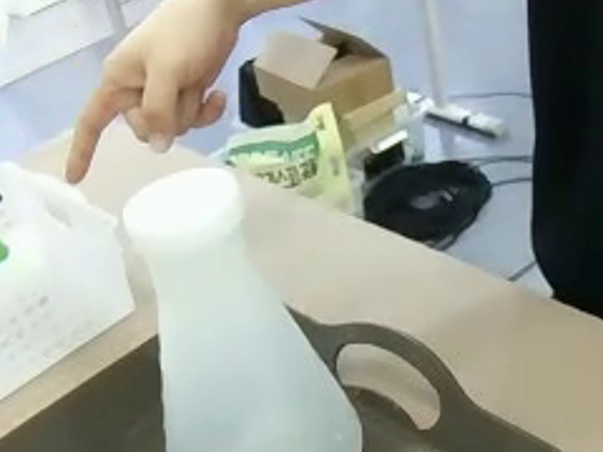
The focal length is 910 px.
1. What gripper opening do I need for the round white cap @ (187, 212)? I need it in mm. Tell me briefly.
The round white cap @ (187, 212) is roughly 50 millimeters across.
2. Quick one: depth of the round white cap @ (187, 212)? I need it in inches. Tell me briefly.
From where the picture was taken, the round white cap @ (187, 212) is about 14.4 inches away.
